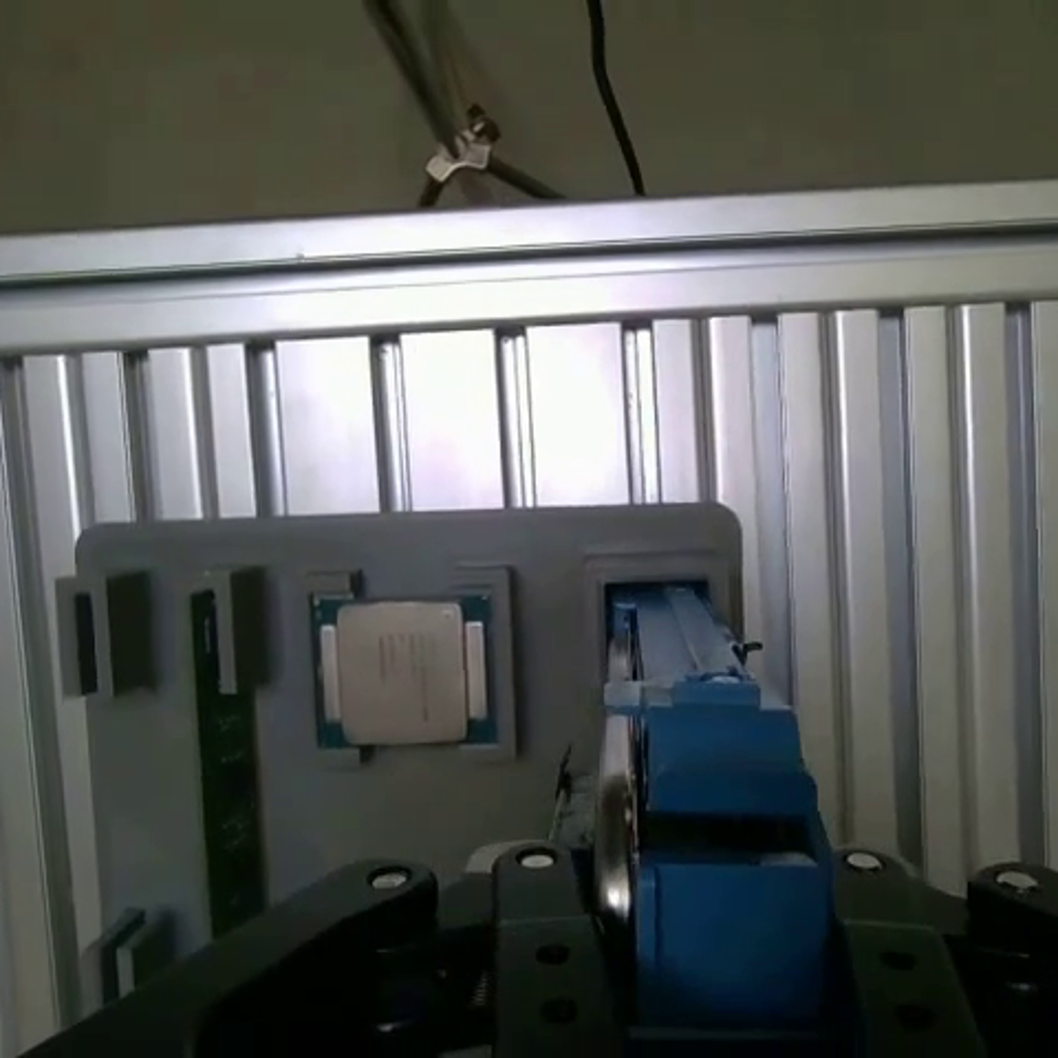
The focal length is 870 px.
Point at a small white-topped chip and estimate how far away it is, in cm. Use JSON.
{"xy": [404, 673], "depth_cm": 25.3}
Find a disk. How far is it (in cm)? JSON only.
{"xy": [706, 772], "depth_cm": 10.1}
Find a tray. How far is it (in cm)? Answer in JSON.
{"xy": [565, 554], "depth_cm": 26.5}
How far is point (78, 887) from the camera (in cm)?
27.8
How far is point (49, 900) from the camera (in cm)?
27.9
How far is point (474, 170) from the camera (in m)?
0.750
